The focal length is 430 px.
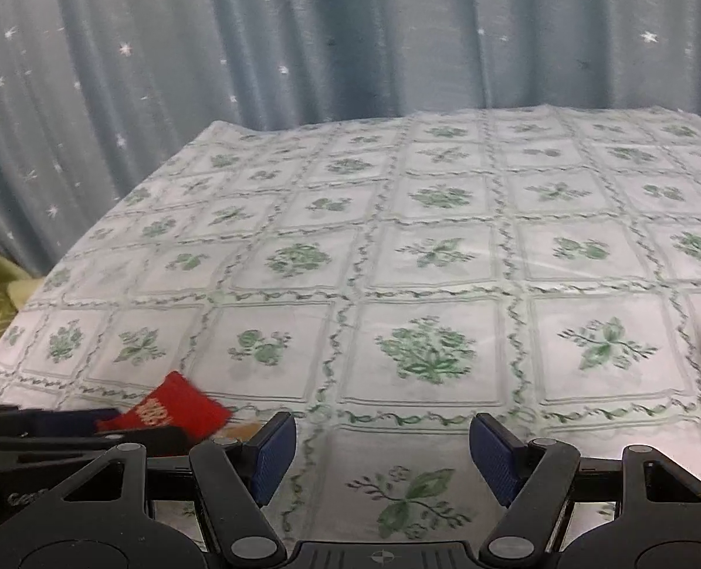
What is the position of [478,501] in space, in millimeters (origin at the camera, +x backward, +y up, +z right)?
(-160, -89, 52)

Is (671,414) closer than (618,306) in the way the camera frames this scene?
Yes

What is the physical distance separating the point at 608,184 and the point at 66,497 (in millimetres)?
403

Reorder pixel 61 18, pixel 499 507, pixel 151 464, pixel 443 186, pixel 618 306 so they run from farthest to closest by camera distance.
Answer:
pixel 61 18
pixel 443 186
pixel 618 306
pixel 499 507
pixel 151 464

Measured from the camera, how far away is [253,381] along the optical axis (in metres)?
0.241

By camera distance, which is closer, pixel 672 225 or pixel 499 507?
pixel 499 507

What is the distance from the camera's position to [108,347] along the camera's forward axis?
0.299m

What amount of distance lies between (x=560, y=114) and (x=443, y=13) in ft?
0.670

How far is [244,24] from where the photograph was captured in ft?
1.941

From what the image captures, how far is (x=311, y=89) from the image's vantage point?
0.662 metres

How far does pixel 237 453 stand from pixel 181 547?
0.042 m

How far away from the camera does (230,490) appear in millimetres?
72

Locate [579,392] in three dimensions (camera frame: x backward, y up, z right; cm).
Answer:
(-18.6, -5.1, 10.9)

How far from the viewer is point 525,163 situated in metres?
0.384

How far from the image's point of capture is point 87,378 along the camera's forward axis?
27.6cm

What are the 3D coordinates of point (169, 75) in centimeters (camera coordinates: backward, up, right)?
(-65.4, 36.3, -31.4)

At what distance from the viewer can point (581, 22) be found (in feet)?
1.632

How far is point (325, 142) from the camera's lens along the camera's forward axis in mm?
542

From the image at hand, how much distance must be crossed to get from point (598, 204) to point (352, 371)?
237 mm

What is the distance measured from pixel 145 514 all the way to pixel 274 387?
0.175m

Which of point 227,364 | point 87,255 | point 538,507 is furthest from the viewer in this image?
point 87,255

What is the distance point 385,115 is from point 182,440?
609 mm

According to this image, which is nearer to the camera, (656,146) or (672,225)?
(672,225)
